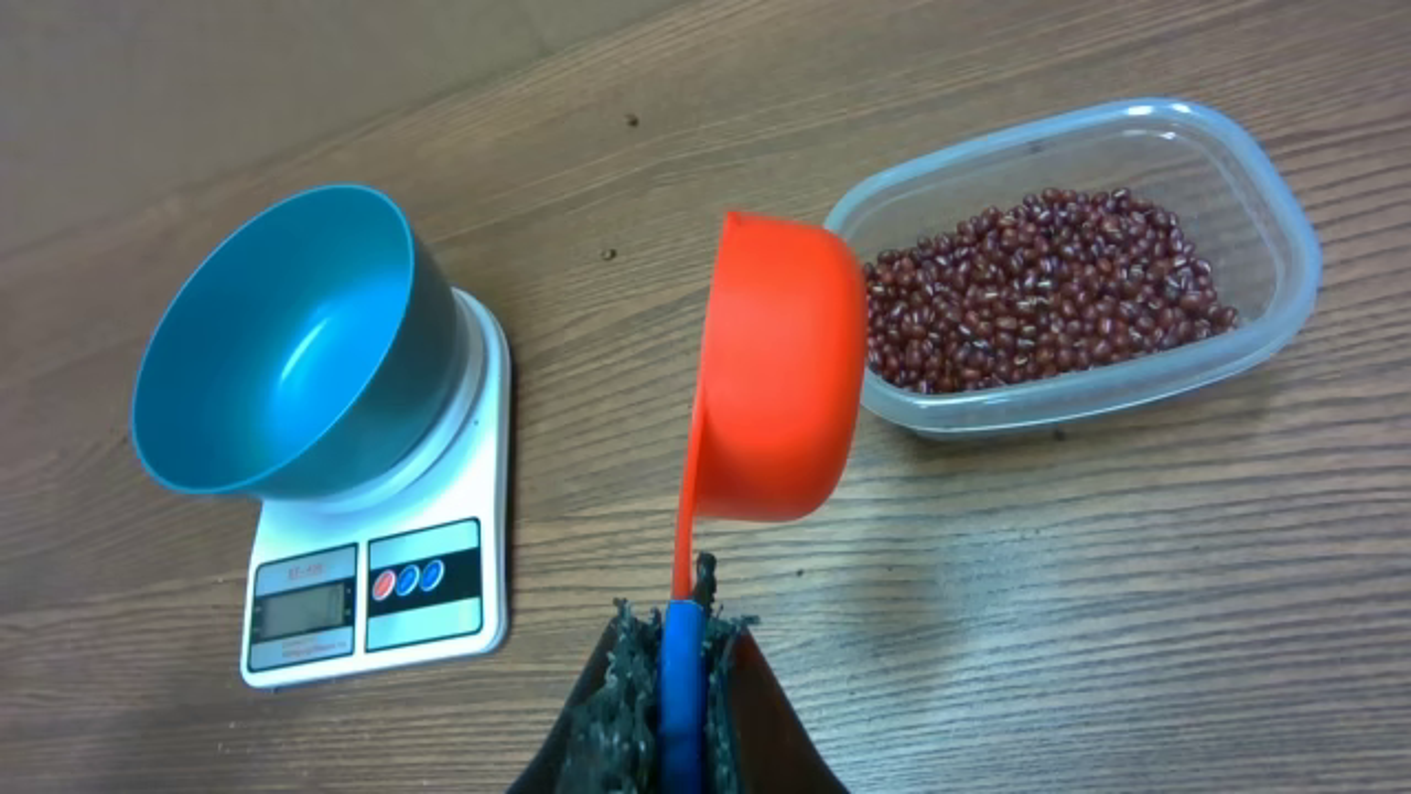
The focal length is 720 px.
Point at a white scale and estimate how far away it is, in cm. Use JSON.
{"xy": [375, 587], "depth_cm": 35.8}
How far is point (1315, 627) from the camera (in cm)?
24.4
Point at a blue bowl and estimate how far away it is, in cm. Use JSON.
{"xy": [300, 362], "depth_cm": 41.6}
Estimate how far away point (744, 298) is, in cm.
12.0
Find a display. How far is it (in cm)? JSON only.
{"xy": [305, 609], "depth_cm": 36.7}
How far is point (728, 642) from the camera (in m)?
0.082
